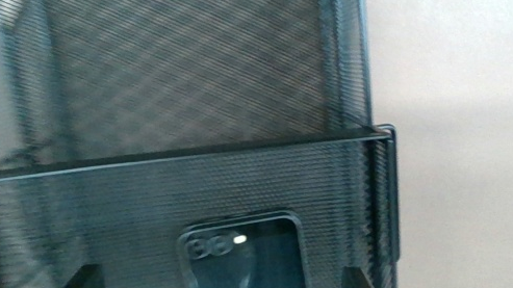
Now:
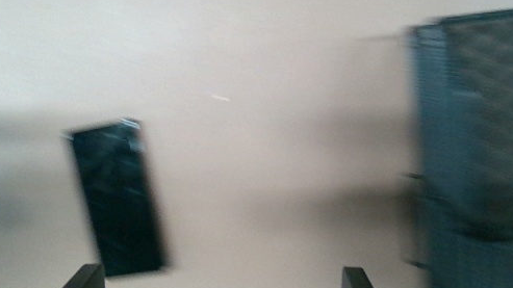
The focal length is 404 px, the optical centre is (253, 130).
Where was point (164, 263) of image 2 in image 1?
out of view
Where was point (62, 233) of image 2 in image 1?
out of view
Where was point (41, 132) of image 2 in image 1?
out of view
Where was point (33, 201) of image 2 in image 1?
out of view
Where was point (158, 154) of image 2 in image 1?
out of view
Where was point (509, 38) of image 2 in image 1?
out of view
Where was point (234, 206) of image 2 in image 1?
out of view
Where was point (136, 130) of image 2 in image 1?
out of view
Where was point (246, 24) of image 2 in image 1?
out of view
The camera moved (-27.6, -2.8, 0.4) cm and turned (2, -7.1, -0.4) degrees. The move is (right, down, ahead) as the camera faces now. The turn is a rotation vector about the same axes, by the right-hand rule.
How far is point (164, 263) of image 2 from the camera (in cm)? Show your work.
In image 1: out of view, so can't triangulate
Depth by eye: about 41.1 cm
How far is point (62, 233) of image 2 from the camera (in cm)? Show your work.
In image 1: out of view, so can't triangulate
Depth by eye: about 41.6 cm
